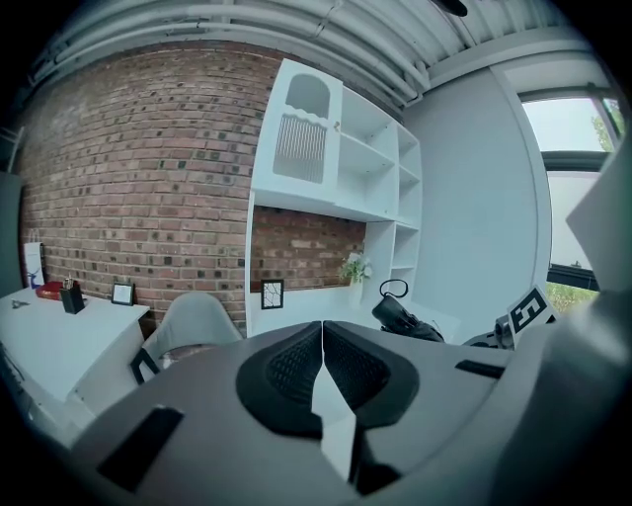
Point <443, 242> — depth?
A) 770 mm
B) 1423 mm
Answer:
A
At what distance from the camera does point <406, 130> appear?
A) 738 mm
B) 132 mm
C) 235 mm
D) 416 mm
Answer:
A
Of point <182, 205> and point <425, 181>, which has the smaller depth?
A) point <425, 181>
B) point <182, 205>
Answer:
B
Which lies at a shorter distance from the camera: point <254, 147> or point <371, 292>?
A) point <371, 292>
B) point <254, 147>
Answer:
B
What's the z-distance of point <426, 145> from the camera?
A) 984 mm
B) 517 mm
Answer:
A
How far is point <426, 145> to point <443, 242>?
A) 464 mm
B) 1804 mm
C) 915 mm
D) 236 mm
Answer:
C
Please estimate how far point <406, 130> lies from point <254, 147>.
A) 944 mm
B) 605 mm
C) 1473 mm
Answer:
A
